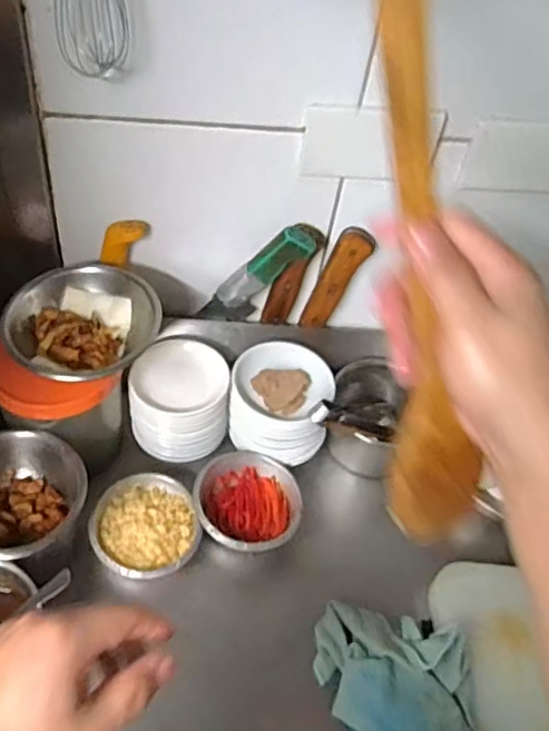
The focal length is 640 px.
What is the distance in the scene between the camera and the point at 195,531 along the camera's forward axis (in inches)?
25.99

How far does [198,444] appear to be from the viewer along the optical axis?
742 millimetres

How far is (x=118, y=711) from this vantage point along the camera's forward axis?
0.33m

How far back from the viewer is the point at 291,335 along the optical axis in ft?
2.56

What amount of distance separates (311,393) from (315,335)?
0.08 metres

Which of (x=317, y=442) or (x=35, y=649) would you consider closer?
(x=35, y=649)

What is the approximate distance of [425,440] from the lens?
408mm

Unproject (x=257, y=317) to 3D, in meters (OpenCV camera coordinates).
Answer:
(-0.027, -0.056, 0.793)

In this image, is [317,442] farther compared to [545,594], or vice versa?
[317,442]

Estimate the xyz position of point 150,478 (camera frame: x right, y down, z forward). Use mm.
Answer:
(-142, 129, 697)

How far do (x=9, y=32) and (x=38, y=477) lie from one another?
41.7 cm

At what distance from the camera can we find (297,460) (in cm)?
76.3

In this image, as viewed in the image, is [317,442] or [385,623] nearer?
[385,623]

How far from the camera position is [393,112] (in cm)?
33.9

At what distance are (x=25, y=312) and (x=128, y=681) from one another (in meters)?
0.41

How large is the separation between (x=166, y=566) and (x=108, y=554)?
6.0cm

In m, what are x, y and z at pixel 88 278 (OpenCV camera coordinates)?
(-0.197, -0.088, 0.646)

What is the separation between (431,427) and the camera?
1.335 feet

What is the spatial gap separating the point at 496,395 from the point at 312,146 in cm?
36.7

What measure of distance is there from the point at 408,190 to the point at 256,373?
40.2cm

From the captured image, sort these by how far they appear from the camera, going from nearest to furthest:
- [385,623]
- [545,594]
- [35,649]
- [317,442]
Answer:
[35,649]
[545,594]
[385,623]
[317,442]

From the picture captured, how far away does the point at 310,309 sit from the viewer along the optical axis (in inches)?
30.21

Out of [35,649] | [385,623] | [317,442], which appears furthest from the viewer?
[317,442]
